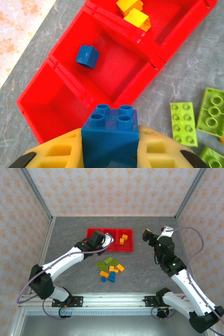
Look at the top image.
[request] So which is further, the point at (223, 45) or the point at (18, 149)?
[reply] the point at (18, 149)
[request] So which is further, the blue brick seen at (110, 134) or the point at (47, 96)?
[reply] the point at (47, 96)
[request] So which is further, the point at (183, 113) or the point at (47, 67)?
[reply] the point at (47, 67)
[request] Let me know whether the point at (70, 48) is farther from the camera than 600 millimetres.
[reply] no
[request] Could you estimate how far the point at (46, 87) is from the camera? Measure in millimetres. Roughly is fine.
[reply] 305 millimetres
